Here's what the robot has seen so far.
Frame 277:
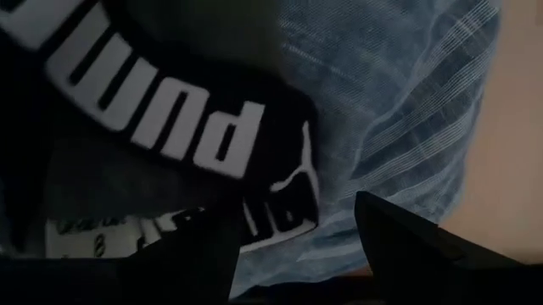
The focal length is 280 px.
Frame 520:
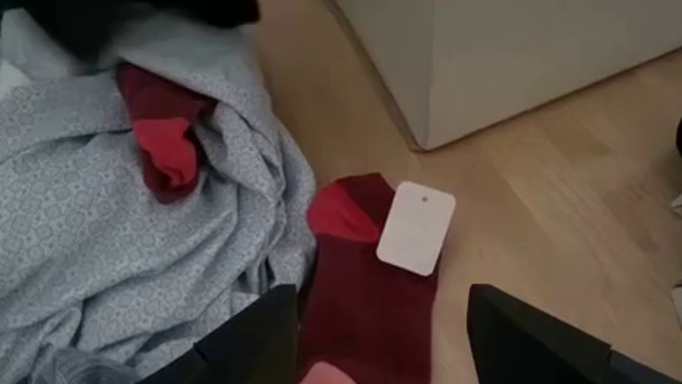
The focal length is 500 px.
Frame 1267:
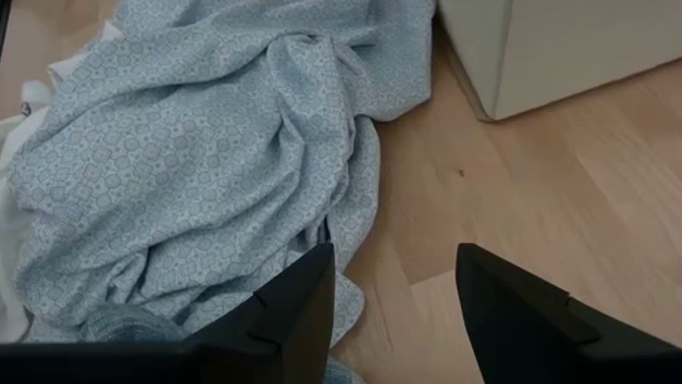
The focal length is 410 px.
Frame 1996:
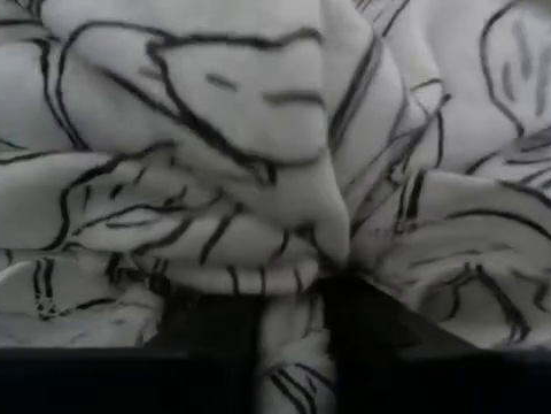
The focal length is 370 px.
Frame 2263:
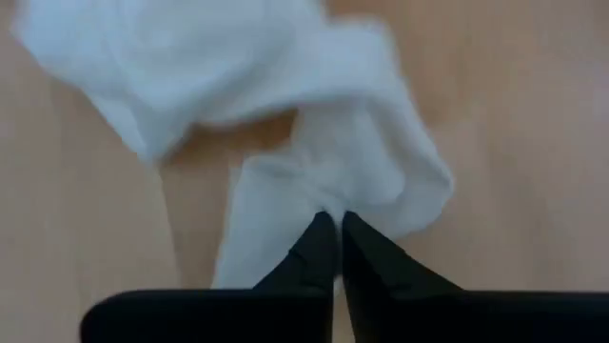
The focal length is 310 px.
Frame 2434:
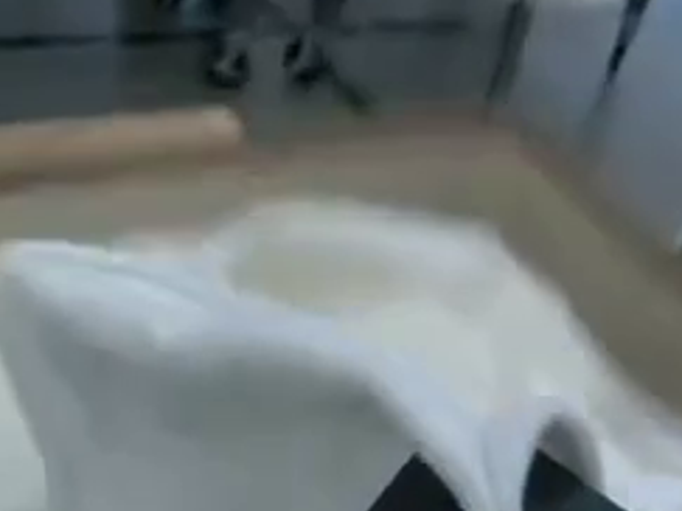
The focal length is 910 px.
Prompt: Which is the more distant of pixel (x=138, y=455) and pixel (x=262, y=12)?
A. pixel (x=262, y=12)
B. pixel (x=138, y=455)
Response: A. pixel (x=262, y=12)

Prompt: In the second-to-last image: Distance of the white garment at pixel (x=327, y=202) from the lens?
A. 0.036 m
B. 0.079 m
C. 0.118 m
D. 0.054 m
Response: C. 0.118 m

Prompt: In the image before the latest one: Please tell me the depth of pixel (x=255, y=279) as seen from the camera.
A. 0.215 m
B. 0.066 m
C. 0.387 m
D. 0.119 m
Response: D. 0.119 m

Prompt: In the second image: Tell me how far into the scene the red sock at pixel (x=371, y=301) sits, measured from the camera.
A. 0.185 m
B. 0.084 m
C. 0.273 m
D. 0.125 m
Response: C. 0.273 m

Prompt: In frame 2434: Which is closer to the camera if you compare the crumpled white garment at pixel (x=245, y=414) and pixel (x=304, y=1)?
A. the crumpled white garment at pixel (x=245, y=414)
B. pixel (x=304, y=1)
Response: A. the crumpled white garment at pixel (x=245, y=414)

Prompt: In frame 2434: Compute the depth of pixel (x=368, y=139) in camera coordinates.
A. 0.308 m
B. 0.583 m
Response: A. 0.308 m

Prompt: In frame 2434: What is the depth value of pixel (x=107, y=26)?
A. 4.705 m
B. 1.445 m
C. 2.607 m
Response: C. 2.607 m

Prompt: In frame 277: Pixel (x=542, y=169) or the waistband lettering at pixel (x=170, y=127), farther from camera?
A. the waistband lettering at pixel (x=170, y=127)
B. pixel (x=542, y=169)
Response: B. pixel (x=542, y=169)

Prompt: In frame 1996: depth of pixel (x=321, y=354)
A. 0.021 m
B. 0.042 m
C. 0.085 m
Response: C. 0.085 m

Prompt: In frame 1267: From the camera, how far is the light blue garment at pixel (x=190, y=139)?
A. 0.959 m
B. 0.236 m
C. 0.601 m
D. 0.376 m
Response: B. 0.236 m

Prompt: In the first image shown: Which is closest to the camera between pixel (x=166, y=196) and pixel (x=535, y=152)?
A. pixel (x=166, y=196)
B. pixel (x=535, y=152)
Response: A. pixel (x=166, y=196)

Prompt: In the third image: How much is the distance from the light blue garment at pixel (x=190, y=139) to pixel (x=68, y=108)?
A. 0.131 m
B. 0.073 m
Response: B. 0.073 m

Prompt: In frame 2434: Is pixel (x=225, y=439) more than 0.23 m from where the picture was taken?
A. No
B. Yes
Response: A. No

